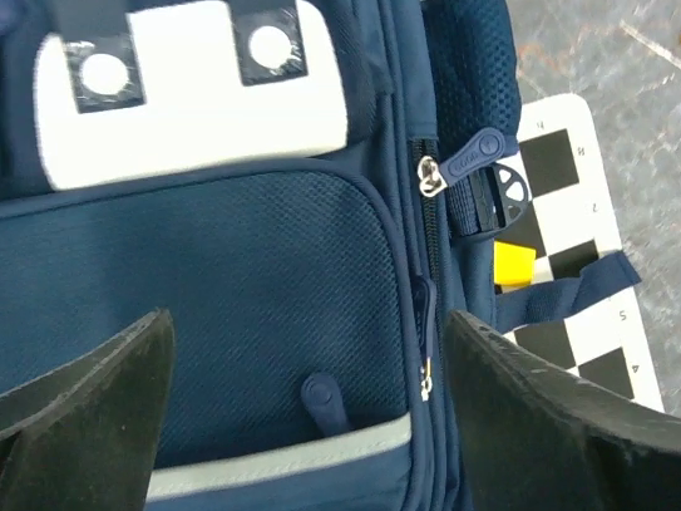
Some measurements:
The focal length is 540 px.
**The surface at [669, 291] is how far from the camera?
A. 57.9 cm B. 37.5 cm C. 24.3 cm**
B

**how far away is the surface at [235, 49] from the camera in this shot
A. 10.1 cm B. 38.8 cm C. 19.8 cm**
C

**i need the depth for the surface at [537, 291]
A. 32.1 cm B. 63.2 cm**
A

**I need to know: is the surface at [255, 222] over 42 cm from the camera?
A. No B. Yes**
A

